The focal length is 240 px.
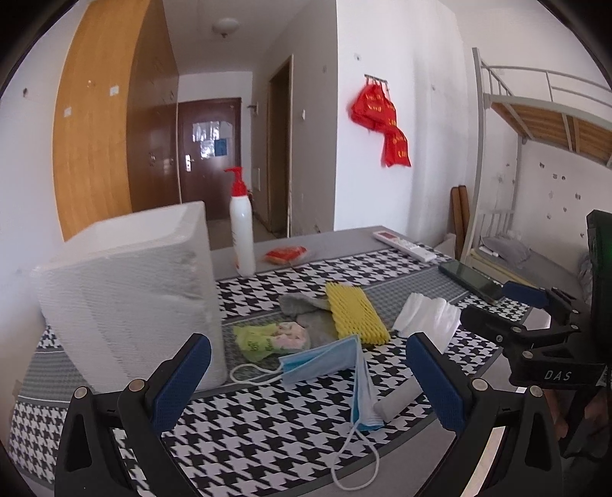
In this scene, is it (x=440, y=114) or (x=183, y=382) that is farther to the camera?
(x=440, y=114)

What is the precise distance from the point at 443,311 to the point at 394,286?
0.354 ft

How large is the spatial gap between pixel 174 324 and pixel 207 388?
92 millimetres

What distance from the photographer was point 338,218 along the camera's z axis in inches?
60.98

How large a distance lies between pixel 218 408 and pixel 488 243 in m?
1.763

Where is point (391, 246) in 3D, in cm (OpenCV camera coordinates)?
(21.5, -5.1, 58.1)

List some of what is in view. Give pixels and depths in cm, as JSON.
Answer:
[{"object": "blue mask", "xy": [325, 363], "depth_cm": 22.3}, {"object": "table", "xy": [245, 455], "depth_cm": 14.8}, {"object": "white foam box", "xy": [130, 294], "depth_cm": 14.2}]

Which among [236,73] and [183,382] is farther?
[236,73]

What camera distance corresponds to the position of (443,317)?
0.304 m

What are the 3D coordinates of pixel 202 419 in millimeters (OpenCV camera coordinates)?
(-102, 148, 175)

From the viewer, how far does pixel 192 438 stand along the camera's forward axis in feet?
0.505

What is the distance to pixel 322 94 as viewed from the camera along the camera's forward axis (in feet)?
4.318

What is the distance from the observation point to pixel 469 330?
0.136m

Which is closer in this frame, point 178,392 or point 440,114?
point 178,392

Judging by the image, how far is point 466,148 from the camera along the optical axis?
1.814m

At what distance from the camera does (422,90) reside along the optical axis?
1357 millimetres

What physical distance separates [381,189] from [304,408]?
1.647 metres

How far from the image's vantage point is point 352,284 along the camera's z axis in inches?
16.17
